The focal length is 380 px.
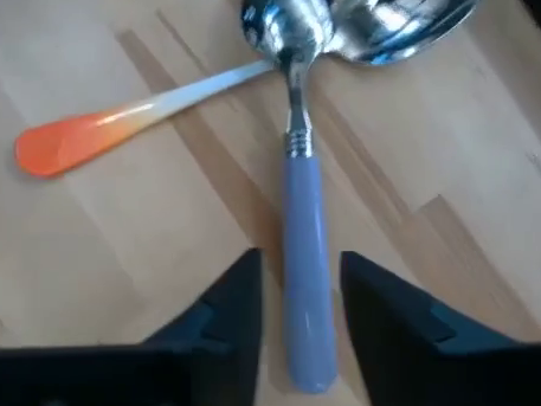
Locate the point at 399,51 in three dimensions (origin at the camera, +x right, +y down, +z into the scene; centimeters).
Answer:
(4.5, -5.2, 13.1)

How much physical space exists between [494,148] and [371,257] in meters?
0.06

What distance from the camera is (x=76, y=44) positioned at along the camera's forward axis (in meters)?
0.14

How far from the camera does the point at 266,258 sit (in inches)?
5.50

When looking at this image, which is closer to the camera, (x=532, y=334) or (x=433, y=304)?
(x=433, y=304)

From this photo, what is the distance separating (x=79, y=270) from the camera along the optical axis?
0.14 m

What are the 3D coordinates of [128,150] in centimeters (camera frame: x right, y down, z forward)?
(-5.1, -1.9, 13.8)

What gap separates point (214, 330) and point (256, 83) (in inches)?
4.02

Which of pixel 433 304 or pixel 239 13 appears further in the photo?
pixel 239 13

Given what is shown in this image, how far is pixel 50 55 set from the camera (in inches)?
5.40

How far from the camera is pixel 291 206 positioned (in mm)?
127

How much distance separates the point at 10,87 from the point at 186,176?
7.1cm

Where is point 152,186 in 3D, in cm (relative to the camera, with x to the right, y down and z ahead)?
(-4.3, -0.6, 13.8)

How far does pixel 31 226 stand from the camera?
136 millimetres

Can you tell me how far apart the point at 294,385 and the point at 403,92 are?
116mm

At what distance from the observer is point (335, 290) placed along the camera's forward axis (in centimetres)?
14.1

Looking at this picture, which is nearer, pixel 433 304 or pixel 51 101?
pixel 433 304

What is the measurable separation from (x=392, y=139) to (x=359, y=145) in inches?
0.50

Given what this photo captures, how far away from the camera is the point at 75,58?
0.14 meters

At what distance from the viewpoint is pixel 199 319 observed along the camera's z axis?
0.07 meters

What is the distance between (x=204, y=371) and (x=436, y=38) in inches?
5.23
